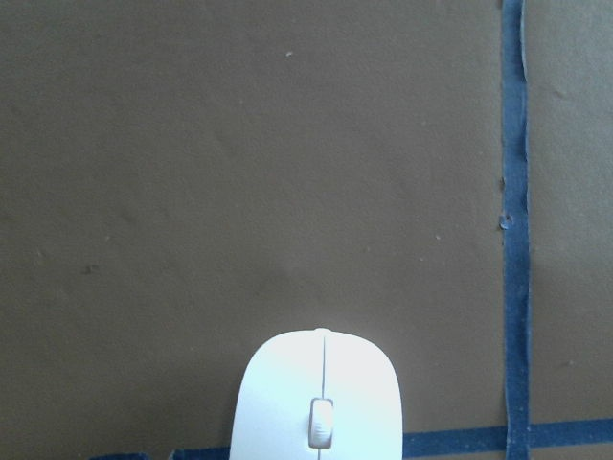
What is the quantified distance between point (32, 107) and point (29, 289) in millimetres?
65

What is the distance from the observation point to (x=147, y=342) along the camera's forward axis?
163 mm

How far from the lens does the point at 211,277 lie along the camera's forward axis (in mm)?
164

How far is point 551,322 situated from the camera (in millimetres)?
173

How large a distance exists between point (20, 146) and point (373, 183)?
127 millimetres

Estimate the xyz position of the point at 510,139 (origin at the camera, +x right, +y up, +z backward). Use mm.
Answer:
(78, 36, -170)

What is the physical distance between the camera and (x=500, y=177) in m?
0.170

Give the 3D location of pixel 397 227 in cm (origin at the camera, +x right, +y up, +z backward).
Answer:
(3.4, 0.2, -16.8)

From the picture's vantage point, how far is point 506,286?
0.563 feet

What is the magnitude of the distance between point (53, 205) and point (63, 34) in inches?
2.40

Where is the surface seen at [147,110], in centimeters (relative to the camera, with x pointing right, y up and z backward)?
(-5.7, 4.4, -16.0)

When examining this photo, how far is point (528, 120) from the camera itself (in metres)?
0.170

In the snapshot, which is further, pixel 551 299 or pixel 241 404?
pixel 551 299

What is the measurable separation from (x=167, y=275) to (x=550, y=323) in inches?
5.80

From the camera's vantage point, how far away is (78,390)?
16.2 centimetres

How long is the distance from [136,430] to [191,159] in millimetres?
102

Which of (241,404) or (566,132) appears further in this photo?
(566,132)

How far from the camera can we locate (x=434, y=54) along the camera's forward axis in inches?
6.57

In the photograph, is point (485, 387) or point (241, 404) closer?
point (241, 404)

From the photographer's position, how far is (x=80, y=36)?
0.158m

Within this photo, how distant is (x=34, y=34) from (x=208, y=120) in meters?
0.068
